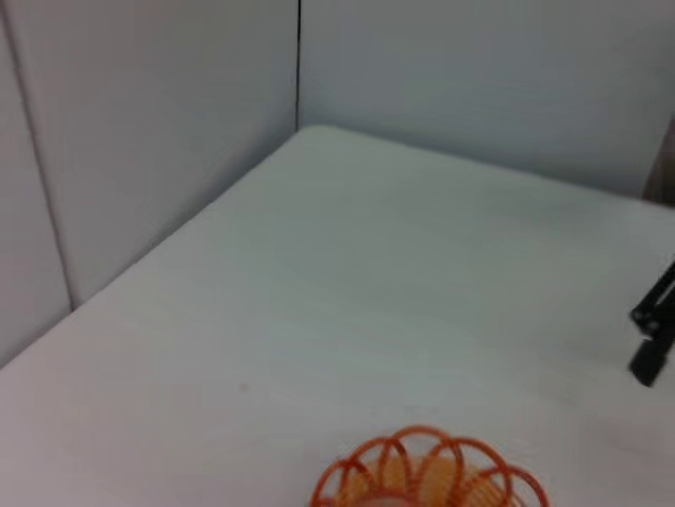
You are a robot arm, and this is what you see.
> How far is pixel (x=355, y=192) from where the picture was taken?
64.3 centimeters
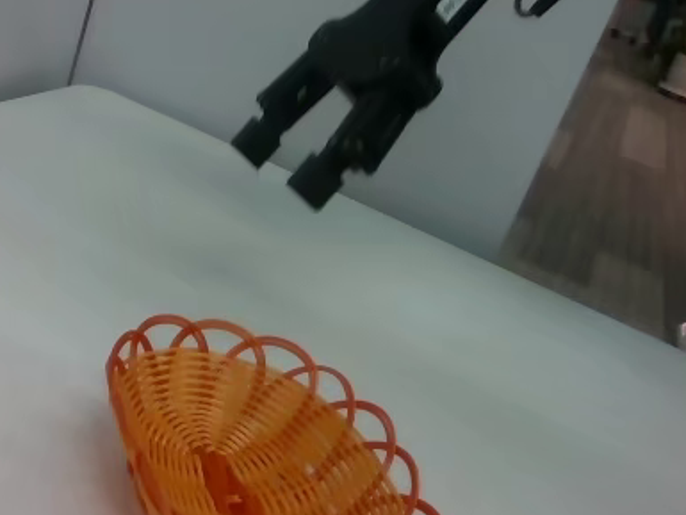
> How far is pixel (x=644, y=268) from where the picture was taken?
281.5 centimeters
